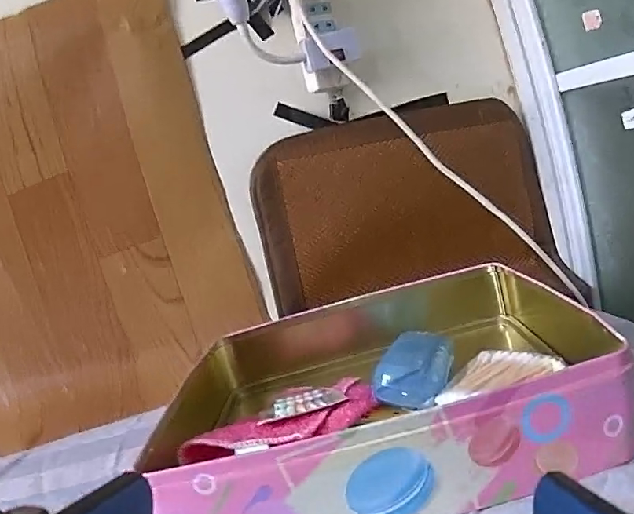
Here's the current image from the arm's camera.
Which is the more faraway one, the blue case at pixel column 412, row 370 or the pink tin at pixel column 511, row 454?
The blue case
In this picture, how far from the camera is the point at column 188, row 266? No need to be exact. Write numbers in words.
Seven hundred four millimetres
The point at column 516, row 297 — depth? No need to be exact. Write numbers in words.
Five hundred twenty-three millimetres
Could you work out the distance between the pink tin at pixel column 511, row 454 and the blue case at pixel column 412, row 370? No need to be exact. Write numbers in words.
One hundred thirty-six millimetres
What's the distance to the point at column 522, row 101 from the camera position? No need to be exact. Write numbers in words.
Seven hundred thirteen millimetres
